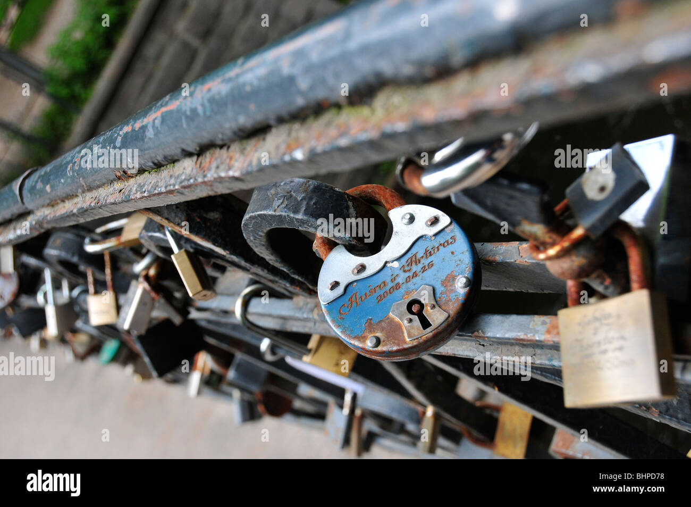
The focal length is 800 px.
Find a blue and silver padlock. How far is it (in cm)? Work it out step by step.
Location: (401, 283)
Opposite edges: (347, 343), (453, 222)
Size in pixels = √((453 − 347)² + (343 − 222)²) = 161 px
True size ≈ 7.8 cm
Depth = focal length × true size / size in pixels = 800 × 7.8 / 161 = 38.8 cm
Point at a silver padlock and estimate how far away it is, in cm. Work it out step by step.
Location: (102, 300)
Opposite edges: (101, 325), (103, 252)
Size in pixels = √((103 − 101)² + (325 − 252)²) = 73 px
True size ≈ 6.6 cm
Depth = focal length × true size / size in pixels = 800 × 6.6 / 73 = 72.3 cm
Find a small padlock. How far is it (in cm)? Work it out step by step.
Location: (617, 343)
Opposite edges: (601, 405), (641, 248)
Size in pixels = √((641 − 601)² + (405 − 248)²) = 162 px
True size ≈ 6.0 cm
Depth = focal length × true size / size in pixels = 800 × 6.0 / 162 = 29.6 cm
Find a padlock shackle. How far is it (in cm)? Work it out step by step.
Location: (370, 199)
Opposite edges: (313, 250), (389, 188)
Size in pixels = √((389 − 313)² + (250 − 188)²) = 98 px
True size ≈ 5.1 cm
Depth = focal length × true size / size in pixels = 800 × 5.1 / 98 = 41.6 cm
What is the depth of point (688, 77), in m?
0.219
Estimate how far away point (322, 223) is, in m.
0.376
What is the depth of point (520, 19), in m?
0.226
